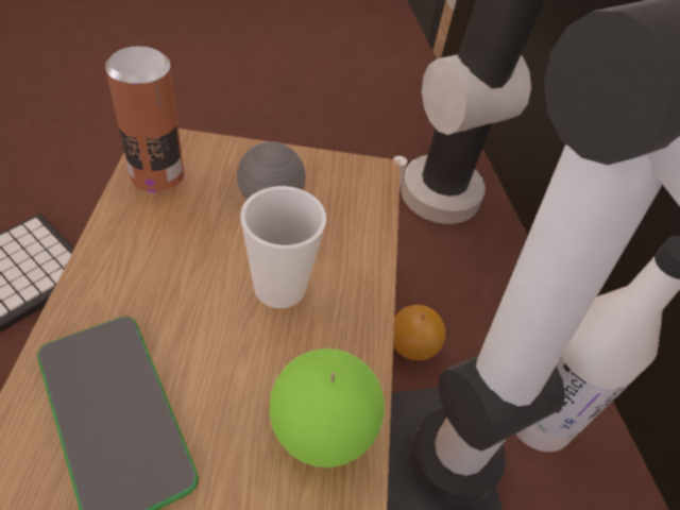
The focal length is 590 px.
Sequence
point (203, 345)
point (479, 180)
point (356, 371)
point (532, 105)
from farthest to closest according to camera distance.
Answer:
point (532, 105), point (479, 180), point (203, 345), point (356, 371)

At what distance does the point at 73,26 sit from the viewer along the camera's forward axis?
1086mm

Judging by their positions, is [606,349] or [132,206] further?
[132,206]

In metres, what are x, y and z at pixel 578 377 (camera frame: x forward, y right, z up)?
(0.540, 0.220, -0.113)

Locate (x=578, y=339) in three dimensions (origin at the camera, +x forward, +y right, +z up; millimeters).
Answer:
(523, 213, -75)

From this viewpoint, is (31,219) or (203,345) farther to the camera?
(31,219)

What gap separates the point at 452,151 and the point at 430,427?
0.37 meters

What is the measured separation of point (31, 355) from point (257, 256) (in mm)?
194

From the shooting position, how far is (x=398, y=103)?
103.9 cm

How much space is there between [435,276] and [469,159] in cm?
16.6

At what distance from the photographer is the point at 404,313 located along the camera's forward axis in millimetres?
682

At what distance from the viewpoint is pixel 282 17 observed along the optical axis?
46.70 inches

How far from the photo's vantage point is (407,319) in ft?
2.21

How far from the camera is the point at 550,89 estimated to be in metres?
0.31

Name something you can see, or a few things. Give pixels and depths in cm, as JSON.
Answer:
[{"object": "phone", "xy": [115, 420], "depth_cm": 42.5}, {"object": "can", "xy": [147, 117], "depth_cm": 51.2}, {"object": "cup", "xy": [282, 226], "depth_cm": 50.4}, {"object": "ball", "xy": [270, 168], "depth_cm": 53.7}]

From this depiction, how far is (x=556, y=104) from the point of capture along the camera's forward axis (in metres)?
0.31

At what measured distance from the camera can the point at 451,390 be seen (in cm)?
50.3

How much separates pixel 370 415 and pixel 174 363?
0.565 feet
